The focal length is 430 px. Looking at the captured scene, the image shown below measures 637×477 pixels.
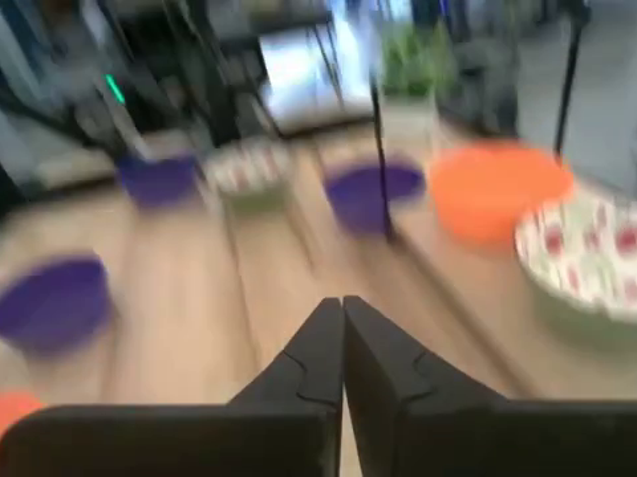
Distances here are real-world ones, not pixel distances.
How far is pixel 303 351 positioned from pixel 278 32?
1081 millimetres

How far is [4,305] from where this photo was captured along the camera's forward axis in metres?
0.42

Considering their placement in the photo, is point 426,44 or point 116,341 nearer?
point 116,341

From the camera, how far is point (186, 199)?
2.013 ft

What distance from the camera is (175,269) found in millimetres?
485

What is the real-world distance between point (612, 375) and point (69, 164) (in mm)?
796

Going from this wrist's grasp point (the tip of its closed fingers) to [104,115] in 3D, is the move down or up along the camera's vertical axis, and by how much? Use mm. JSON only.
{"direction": "up", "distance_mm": 128}

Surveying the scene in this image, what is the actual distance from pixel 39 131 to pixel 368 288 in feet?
1.80

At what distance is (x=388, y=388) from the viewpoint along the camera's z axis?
67mm

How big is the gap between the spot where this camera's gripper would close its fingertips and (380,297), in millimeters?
306

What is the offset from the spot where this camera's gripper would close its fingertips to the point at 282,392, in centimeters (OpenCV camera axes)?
(-1.1, 0.2, -4.9)

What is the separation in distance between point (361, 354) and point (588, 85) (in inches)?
126.53

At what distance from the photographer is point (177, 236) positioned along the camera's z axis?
21.20 inches

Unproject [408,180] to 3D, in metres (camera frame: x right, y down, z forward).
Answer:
(0.099, -0.064, 0.487)

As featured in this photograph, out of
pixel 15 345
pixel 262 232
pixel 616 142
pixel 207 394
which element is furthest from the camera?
pixel 616 142

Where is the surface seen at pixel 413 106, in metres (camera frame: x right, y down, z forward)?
(0.133, -0.185, 0.613)

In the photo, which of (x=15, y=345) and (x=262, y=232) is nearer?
(x=15, y=345)

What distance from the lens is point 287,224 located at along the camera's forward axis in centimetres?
52.8

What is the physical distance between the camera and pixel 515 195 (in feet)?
1.22

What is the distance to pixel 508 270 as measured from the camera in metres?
0.35

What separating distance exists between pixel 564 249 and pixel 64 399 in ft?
1.35

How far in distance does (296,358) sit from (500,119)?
0.69 m

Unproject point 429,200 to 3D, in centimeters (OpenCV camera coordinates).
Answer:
(11.4, -3.9, 45.0)

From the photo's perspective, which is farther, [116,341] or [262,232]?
[262,232]

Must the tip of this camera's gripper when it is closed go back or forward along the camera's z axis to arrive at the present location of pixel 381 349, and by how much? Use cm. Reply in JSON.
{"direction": "back", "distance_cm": 3.3}

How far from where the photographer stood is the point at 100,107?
37.1cm

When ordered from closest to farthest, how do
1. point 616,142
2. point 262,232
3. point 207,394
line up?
point 207,394, point 262,232, point 616,142
